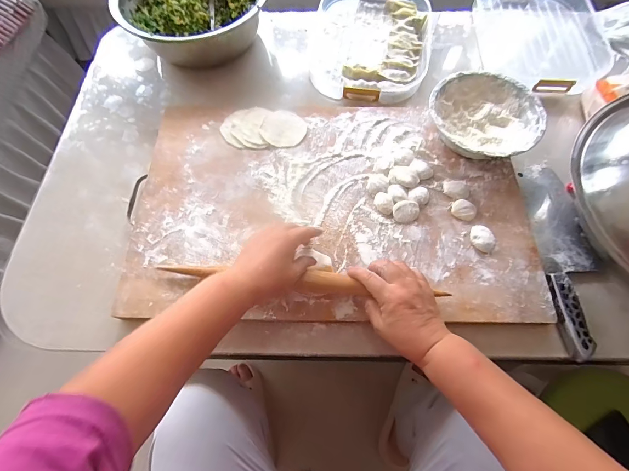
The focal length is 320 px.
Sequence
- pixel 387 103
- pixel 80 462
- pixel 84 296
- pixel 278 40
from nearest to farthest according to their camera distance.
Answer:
pixel 80 462, pixel 84 296, pixel 387 103, pixel 278 40

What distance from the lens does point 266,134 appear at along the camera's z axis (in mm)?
520

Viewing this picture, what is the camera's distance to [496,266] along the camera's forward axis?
16.87 inches

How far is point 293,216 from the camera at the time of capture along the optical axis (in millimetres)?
466

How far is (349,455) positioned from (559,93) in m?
0.86

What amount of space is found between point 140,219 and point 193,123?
0.608 ft

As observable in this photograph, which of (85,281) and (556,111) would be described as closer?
(85,281)

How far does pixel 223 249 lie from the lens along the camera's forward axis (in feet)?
1.46

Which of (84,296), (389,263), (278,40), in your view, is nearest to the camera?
(389,263)

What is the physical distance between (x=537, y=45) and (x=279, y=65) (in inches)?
19.76

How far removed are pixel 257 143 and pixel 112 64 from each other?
363 mm

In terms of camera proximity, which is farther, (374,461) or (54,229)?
(374,461)

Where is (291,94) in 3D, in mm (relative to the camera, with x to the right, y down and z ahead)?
(-43, -262, 594)

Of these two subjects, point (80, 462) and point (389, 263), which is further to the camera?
point (389, 263)

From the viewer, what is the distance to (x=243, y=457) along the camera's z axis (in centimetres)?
38.8

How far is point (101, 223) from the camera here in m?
0.49

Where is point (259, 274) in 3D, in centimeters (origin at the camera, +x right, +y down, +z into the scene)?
(-5.7, 4.0, 33.1)

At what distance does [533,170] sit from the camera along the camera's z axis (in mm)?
508

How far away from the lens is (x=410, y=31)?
61.9 centimetres

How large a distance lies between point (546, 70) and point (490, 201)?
0.34 m

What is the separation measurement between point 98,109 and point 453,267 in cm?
65.4

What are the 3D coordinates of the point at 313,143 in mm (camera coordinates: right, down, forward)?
(-2, -149, 517)

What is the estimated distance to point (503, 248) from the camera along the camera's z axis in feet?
1.44
